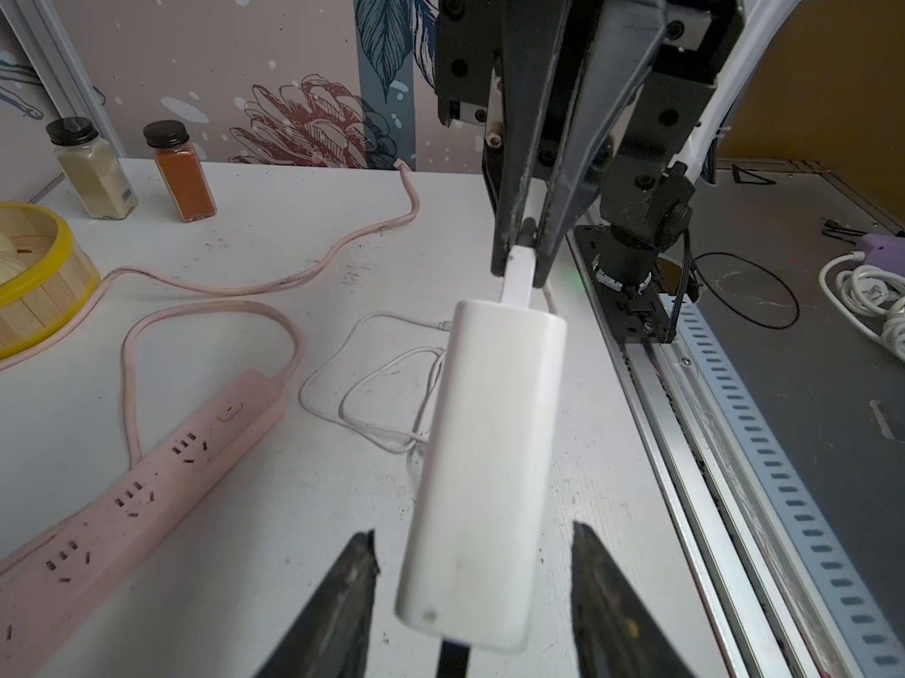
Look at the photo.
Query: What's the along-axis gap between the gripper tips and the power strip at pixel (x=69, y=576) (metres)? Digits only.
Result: 0.097
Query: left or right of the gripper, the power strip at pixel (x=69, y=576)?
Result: left
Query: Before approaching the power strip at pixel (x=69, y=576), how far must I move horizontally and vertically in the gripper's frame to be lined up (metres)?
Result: 0.246 left and 0.165 down
